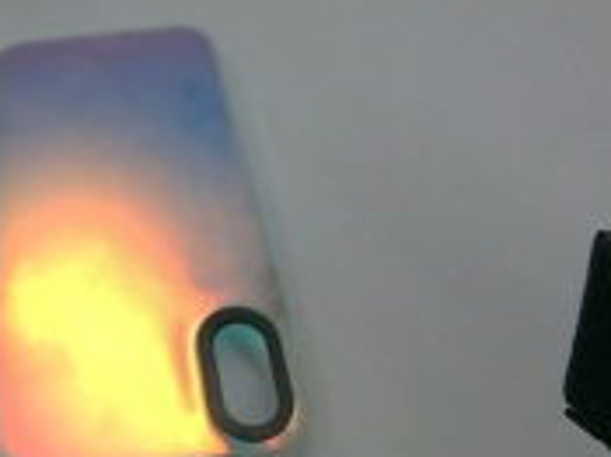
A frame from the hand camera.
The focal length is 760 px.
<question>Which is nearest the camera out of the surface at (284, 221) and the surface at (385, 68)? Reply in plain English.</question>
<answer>The surface at (284, 221), it seems.</answer>
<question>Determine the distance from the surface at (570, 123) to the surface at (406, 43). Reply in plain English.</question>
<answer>I get 2.3 inches.</answer>
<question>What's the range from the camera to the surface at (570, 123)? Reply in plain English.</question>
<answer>Depth: 10.0 inches.</answer>
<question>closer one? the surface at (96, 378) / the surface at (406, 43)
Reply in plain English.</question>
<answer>The surface at (96, 378), it seems.</answer>
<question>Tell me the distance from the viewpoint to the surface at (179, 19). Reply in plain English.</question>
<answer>10.3 inches from the camera.</answer>
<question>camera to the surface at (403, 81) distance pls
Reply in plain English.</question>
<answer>Close to 10.1 inches.</answer>
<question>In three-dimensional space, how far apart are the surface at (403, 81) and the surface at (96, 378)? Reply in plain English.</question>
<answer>It comes to 5.6 inches.</answer>
